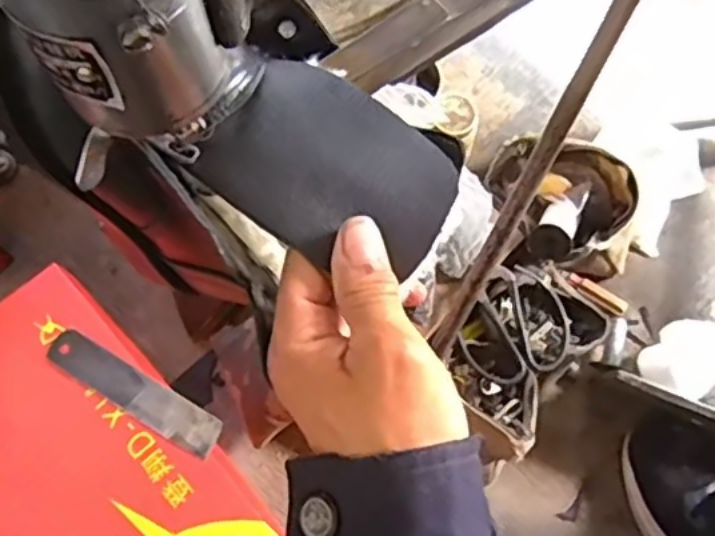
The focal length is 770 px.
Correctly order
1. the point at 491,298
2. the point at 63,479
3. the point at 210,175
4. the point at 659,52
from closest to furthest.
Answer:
the point at 210,175, the point at 63,479, the point at 491,298, the point at 659,52

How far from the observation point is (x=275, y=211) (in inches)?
12.84

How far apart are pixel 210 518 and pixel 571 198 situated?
43.5 cm

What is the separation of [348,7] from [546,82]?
0.25m

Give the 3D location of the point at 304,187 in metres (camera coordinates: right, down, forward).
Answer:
(-0.022, -0.034, 0.327)

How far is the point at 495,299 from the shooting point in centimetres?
71.9

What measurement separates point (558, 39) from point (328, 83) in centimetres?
62.8

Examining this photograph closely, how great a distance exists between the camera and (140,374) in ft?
2.04

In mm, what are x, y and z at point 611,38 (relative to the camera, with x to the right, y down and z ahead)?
(162, -146, 487)

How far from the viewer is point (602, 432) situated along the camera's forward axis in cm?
74.3

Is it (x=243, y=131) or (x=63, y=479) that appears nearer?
(x=243, y=131)

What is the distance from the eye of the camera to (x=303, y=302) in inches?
12.49

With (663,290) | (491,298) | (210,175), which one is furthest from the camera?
(663,290)

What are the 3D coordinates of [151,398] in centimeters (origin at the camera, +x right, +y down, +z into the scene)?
(-16.5, 10.4, 61.4)

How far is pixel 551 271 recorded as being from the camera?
72.8 centimetres

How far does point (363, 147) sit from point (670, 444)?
545 millimetres

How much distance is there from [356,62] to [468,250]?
377mm

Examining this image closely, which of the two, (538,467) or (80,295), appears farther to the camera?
(538,467)

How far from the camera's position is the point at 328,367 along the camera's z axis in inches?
11.85

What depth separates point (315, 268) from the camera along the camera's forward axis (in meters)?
0.33

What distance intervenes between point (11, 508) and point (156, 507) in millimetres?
110

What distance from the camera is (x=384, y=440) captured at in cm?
28.4

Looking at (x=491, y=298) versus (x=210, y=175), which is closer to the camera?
(x=210, y=175)
